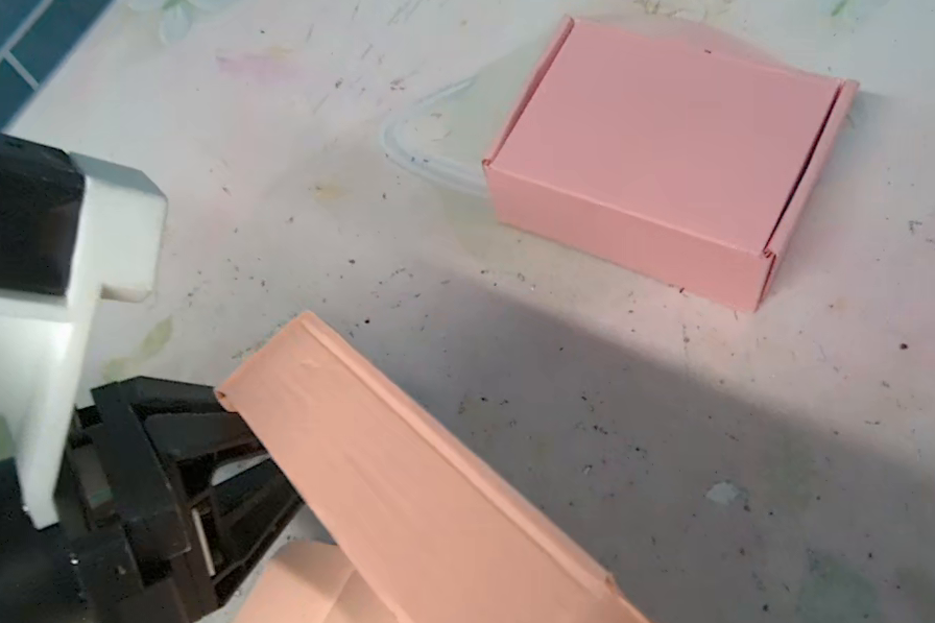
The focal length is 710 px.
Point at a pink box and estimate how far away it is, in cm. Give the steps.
Position in the image: (666, 141)
Edge pixels: (523, 94), (807, 200)
Span in pixels = √((807 − 523)² + (200 − 94)²) = 303 px
Physical span ≈ 15.3 cm
Depth = focal length × physical span ÷ span in pixels = 710 × 15.3 ÷ 303 = 35.9 cm
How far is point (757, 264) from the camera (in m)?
0.320
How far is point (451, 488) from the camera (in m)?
0.176
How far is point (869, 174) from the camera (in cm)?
36.5
